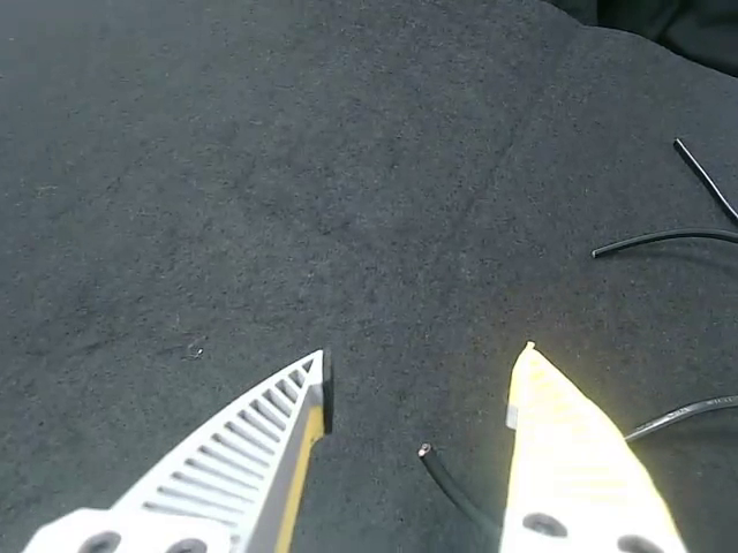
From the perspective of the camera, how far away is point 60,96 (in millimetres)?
299

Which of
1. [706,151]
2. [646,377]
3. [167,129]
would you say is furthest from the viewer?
[706,151]

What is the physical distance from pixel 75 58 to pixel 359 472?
289 mm

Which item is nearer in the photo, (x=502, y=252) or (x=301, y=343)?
(x=301, y=343)

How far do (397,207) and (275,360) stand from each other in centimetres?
10.5

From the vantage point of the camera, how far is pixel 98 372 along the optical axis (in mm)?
221

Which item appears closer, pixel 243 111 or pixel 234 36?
pixel 243 111

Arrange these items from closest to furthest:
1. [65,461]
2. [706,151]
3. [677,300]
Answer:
[65,461], [677,300], [706,151]

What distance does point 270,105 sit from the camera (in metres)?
0.310

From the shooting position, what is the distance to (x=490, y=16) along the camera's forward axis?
37.4cm

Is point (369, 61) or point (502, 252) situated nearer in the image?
point (502, 252)

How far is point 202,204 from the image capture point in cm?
27.0

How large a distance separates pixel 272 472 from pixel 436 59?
1.047 feet

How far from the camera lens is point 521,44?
361mm

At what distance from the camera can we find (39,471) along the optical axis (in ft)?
0.656

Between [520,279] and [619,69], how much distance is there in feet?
0.638

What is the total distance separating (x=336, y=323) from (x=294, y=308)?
21mm

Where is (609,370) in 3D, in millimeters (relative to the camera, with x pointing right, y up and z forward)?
(116, -45, 242)

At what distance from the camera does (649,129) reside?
0.328m

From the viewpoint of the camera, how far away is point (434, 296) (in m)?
0.254

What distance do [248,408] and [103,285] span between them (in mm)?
173

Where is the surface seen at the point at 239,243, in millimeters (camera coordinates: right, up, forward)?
(-58, 14, 260)

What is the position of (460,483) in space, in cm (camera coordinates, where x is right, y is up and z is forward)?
(4.2, -8.5, 21.1)
